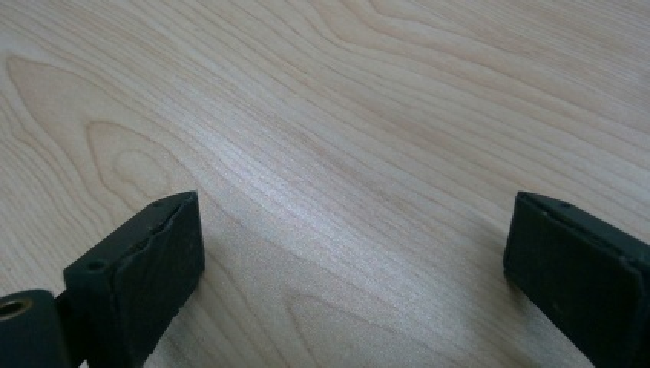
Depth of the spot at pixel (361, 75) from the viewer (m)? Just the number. 0.133
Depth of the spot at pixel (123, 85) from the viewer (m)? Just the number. 0.133
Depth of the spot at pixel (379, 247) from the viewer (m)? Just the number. 0.102
